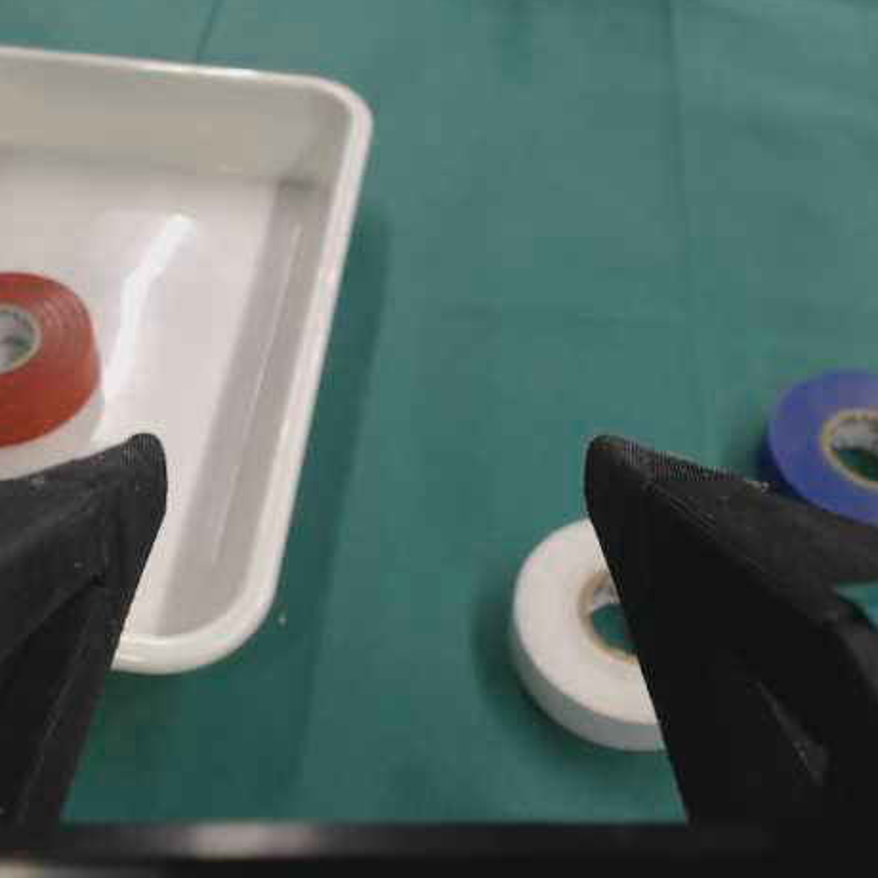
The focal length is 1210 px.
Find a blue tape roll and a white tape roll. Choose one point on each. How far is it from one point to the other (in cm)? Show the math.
Blue tape roll: at (835, 415), depth: about 44.4 cm
White tape roll: at (581, 678), depth: about 37.1 cm
Difference across the image: about 13.3 cm
Depth difference = 44.4 - 37.1 = 7.3 cm
Total distance = sqrt(difference across the image^2 + depth difference^2) = sqrt(13.3^2 + 7.3^2) = 15.2 cm
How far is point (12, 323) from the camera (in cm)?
45.7
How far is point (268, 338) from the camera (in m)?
0.485
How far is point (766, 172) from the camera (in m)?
0.565
